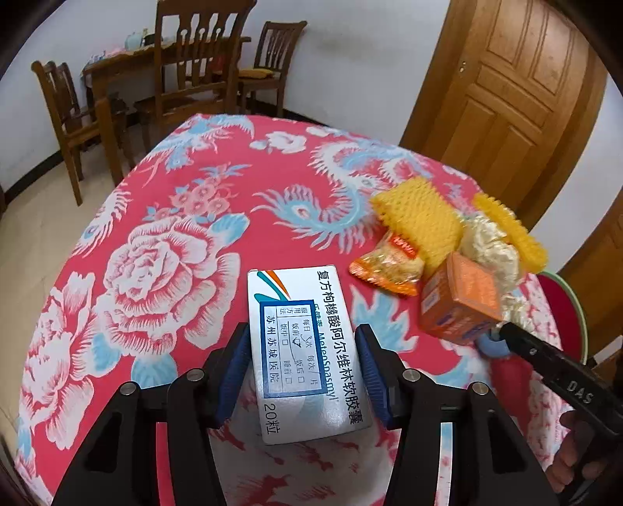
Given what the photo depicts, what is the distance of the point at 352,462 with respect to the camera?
3.87 inches

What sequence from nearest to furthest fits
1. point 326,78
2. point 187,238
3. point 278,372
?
point 278,372
point 187,238
point 326,78

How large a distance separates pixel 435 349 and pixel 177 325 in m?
0.18

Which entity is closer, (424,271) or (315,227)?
(424,271)

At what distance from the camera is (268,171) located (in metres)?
0.25

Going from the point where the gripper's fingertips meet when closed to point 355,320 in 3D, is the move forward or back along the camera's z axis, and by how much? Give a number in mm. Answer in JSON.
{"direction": "forward", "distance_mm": 25}

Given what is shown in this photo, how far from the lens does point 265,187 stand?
226 millimetres

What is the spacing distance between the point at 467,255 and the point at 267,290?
0.17 m

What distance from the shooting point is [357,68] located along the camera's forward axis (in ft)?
3.73

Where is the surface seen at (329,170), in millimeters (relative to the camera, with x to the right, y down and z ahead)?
(28, -115, 271)

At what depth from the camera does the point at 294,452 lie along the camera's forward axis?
3.90 inches

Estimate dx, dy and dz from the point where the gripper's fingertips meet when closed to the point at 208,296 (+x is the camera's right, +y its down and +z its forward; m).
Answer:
(-0.063, -0.015, 0.016)

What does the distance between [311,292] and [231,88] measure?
1342mm

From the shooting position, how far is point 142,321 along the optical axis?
125 mm

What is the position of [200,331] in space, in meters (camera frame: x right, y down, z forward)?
(-0.063, 0.039, 0.131)

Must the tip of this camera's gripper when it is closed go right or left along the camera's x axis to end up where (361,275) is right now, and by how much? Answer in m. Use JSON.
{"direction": "right", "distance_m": 0.041}

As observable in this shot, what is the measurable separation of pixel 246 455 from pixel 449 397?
0.10 m

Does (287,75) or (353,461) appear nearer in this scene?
(353,461)

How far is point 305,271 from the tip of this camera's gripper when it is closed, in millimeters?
32

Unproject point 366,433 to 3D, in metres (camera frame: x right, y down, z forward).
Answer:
(0.035, 0.096, 0.110)

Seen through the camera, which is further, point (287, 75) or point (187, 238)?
point (287, 75)

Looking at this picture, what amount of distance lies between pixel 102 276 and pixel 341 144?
349 mm

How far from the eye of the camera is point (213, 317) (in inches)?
5.46

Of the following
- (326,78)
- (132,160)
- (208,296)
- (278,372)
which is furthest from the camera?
(326,78)

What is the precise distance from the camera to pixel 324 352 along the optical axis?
4.18 inches

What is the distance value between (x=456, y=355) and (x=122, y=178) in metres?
1.34

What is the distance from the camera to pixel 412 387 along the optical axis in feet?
0.22
